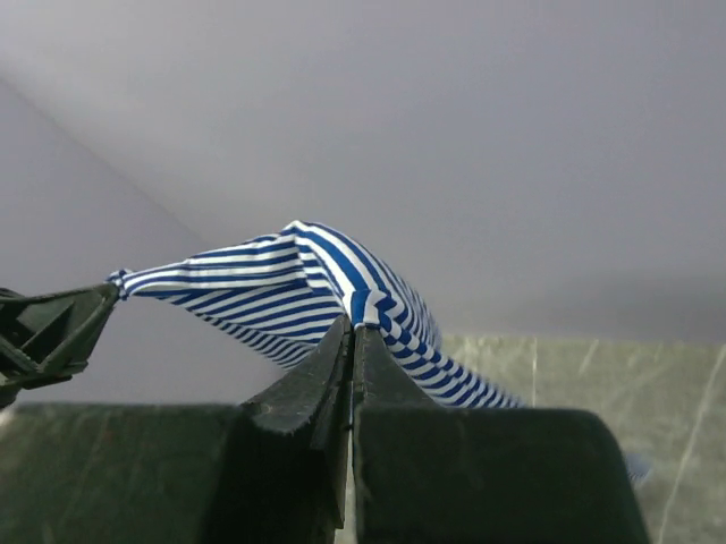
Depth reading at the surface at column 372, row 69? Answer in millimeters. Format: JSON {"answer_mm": 417}
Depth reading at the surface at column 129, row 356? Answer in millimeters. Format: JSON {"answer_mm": 797}
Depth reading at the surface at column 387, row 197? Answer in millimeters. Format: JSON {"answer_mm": 568}
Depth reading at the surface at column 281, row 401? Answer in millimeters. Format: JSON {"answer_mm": 78}
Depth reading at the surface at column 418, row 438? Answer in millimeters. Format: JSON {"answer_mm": 32}
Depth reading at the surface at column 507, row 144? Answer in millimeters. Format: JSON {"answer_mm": 433}
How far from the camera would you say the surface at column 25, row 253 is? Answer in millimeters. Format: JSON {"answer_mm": 686}
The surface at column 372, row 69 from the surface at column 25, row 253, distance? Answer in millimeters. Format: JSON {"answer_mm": 626}
